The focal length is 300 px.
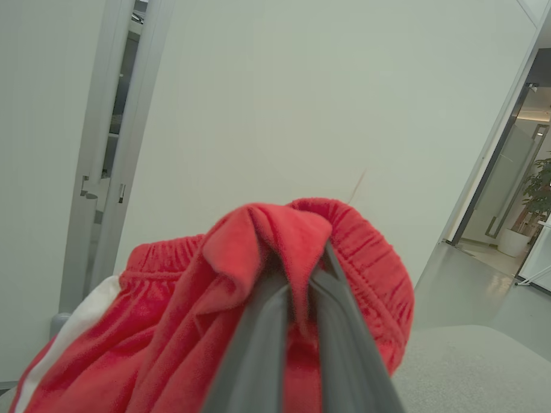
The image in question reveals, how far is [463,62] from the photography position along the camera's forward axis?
2.377ft

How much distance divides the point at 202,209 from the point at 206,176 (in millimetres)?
71

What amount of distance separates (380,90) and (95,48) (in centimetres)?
55.7

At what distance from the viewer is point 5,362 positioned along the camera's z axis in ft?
1.84

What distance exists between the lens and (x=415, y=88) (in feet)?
2.29

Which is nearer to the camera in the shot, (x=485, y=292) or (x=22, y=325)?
(x=22, y=325)

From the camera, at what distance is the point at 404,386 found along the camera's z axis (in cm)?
42.7

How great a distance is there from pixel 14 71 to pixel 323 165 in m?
0.57

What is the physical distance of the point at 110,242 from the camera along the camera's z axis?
57.4cm

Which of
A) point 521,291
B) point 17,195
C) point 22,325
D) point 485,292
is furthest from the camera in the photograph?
point 521,291

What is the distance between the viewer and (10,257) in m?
0.51

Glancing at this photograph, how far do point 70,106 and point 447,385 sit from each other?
29.79 inches

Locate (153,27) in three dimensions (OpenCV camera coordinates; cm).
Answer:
(-19.6, -28.8, 47.8)

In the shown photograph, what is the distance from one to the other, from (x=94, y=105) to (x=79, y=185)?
5.41 inches

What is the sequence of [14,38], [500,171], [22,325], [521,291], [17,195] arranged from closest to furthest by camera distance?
1. [14,38]
2. [17,195]
3. [22,325]
4. [521,291]
5. [500,171]

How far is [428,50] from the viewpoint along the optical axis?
67.0 cm

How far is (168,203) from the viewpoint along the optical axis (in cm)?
58.9

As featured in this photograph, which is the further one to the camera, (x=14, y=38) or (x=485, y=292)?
(x=485, y=292)

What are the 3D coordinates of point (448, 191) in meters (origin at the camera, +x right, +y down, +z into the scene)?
(0.551, -0.048, 0.900)

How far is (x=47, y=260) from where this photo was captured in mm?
534

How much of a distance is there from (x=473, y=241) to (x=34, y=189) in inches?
160.95

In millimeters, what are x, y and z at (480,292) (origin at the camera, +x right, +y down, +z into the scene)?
(1596, 673, 2164)

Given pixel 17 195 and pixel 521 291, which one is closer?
pixel 17 195
